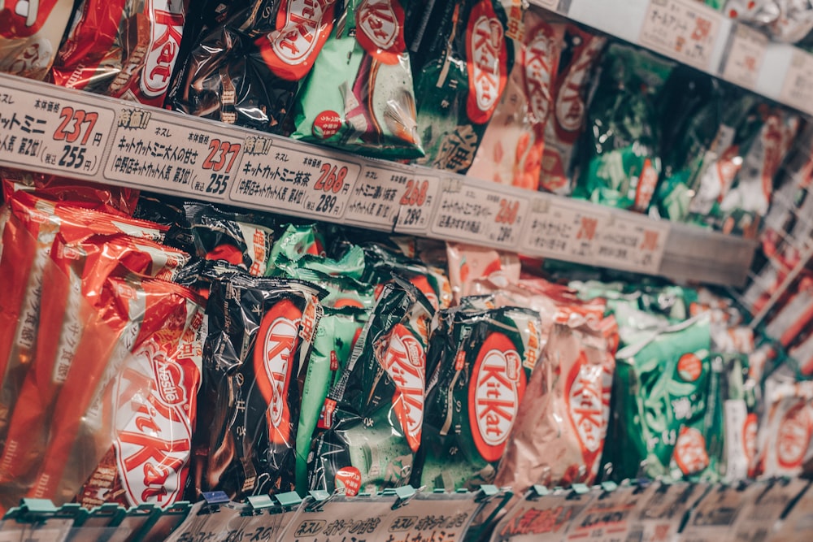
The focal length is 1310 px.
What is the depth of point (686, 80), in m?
1.745
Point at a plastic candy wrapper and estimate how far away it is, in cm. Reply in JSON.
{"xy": [95, 390], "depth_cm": 110.5}
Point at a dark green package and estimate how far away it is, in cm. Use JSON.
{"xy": [376, 399], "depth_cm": 126.3}
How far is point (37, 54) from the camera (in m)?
1.121
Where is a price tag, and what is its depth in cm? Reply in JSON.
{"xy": [172, 154], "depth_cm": 121.3}
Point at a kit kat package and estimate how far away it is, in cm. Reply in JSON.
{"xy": [253, 383], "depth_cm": 118.3}
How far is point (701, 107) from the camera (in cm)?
174.0
